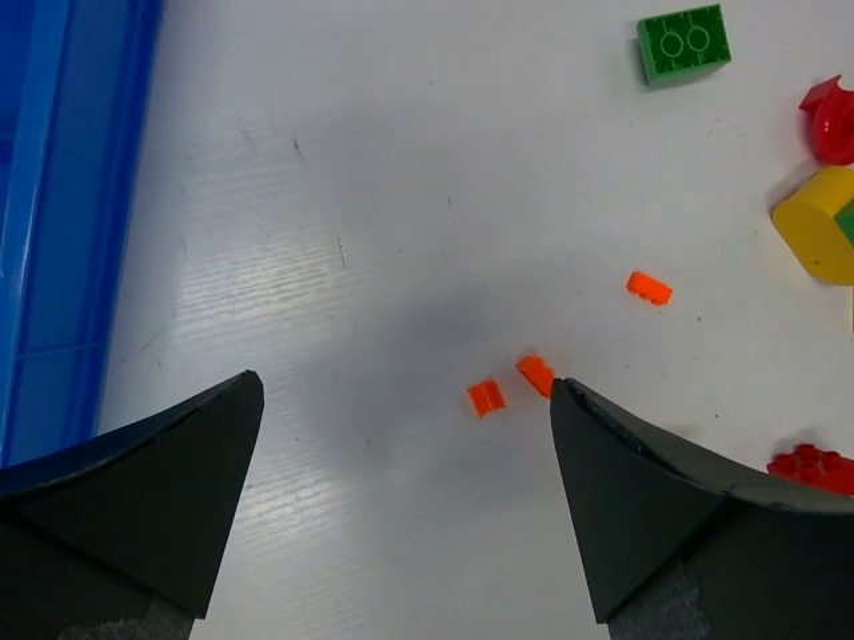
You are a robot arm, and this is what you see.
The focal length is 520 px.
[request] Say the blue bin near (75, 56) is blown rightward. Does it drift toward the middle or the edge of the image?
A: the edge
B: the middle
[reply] B: the middle
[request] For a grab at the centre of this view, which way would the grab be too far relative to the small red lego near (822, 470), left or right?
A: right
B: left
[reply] B: left
